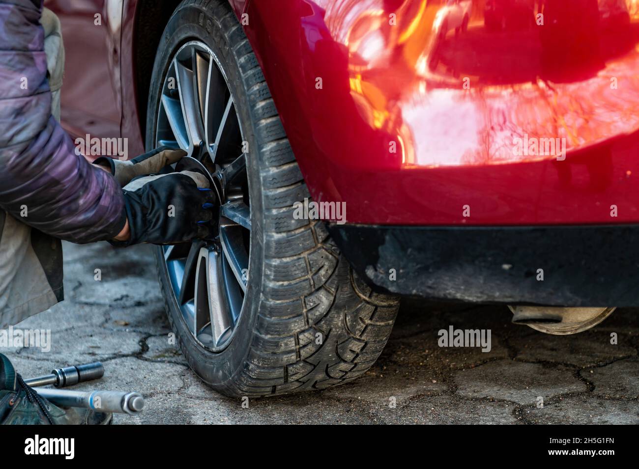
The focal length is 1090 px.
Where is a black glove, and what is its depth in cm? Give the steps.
Position in the image: (168, 208)
Edge pixels: (109, 241), (214, 195)
Apparent size = sqrt((214 - 109)**2 + (241 - 195)**2) = 115 px
Real size ~ 17.2 cm
Distance from the camera = focal length * real size / apparent size = 1090 * 17.2 / 115 = 163.0 cm
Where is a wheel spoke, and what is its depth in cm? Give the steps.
Position in the image: (211, 295)
Edge pixels: (205, 247), (217, 345)
Apparent size = sqrt((217 - 205)**2 + (345 - 247)**2) = 99 px
Real size ~ 15.4 cm
Distance from the camera = focal length * real size / apparent size = 1090 * 15.4 / 99 = 169.6 cm
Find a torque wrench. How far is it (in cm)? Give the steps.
Position in the image: (95, 400)
Edge pixels: (33, 388), (143, 405)
Apparent size = sqrt((143 - 33)**2 + (405 - 388)**2) = 111 px
Real size ~ 15.3 cm
Distance from the camera = focal length * real size / apparent size = 1090 * 15.3 / 111 = 150.2 cm
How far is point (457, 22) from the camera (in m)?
1.279
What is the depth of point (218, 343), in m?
1.656
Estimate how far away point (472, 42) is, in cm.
127.9
